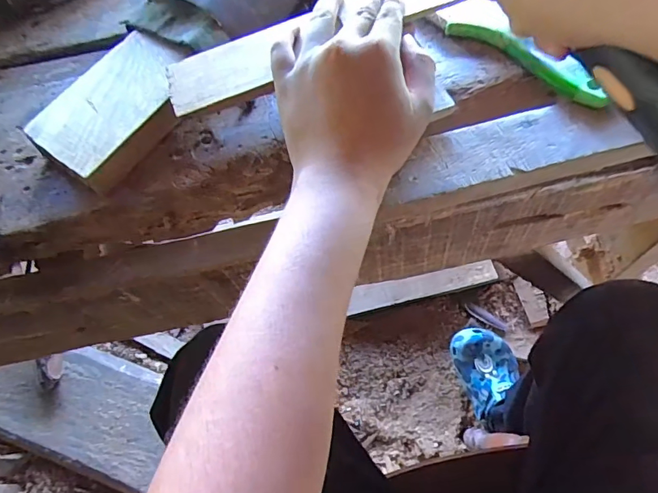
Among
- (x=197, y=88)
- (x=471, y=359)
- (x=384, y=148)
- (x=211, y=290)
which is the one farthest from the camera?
(x=471, y=359)

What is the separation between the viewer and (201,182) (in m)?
0.34

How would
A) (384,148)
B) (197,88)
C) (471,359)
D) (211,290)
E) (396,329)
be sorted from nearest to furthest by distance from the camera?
(384,148) < (197,88) < (211,290) < (471,359) < (396,329)

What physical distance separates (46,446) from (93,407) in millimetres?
101

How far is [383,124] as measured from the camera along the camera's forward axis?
282mm

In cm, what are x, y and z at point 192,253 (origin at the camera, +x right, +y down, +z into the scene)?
(-10.3, 0.5, 33.8)

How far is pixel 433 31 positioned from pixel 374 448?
78.6cm

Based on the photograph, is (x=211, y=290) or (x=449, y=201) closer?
(x=449, y=201)

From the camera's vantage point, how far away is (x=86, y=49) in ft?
1.33

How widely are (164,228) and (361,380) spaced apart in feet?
2.32

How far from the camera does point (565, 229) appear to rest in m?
0.41

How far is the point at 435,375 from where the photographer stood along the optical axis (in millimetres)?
952

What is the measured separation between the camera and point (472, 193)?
0.33 m

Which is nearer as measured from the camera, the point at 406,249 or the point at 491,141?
the point at 491,141

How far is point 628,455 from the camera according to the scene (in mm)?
396

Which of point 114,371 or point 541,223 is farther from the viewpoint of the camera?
point 114,371

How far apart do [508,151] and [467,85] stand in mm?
73

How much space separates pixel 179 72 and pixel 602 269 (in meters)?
0.72

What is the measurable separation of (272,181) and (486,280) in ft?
2.39

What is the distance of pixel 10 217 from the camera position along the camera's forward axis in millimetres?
325

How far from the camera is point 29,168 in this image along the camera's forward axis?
13.64 inches

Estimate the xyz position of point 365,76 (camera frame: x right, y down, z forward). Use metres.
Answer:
(0.022, -0.103, 0.272)

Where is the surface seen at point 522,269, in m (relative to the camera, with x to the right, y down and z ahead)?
(0.229, 0.027, 0.539)
